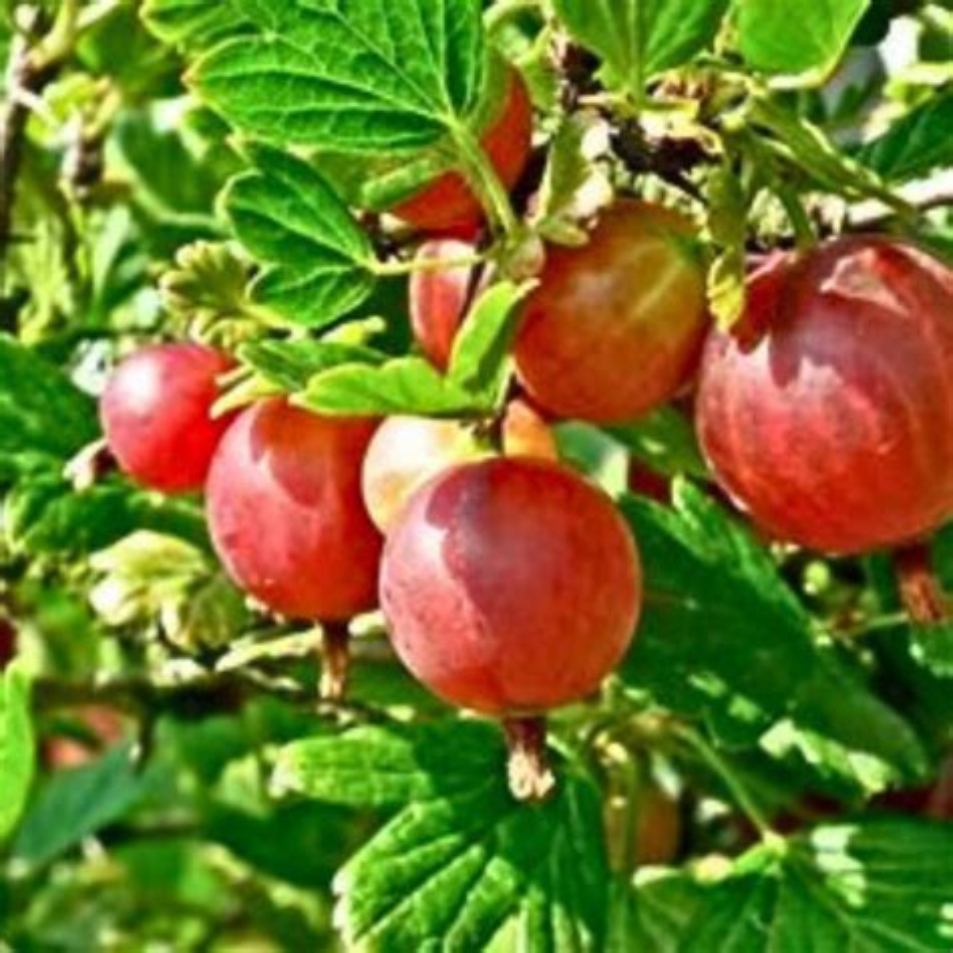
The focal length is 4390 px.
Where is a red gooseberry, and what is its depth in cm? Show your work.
Position in the image: (511, 586)
Edges: (389, 539), (632, 632)
Size in the image = √((632 - 389)² + (632 - 539)²) = 260 px
Actual size ≈ 1.7 cm
Depth = focal length · actual size / size in the image = 4390 · 1.7 / 260 = 28.7 cm
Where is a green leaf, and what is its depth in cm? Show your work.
Position in the image: (752, 654)
Edges: (624, 501), (885, 787)
Size in the image = √((885 - 624)² + (787 - 501)²) = 387 px
Actual size ≈ 3.1 cm
Depth = focal length · actual size / size in the image = 4390 · 3.1 / 387 = 35.2 cm
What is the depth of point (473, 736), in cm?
34.7
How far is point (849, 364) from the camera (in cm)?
28.6
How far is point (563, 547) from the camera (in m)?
0.292
